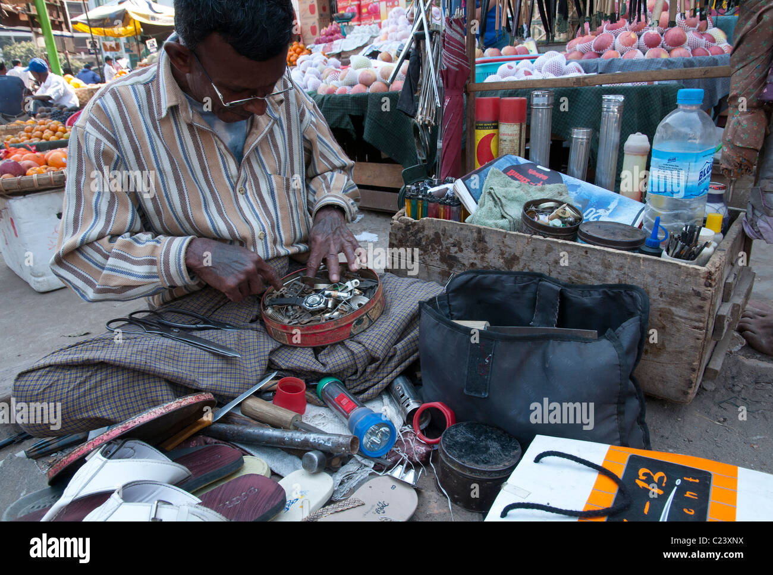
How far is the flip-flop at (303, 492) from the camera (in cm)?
143.3
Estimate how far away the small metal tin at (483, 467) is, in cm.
142.5
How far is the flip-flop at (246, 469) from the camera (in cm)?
151.3
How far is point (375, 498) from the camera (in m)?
1.414
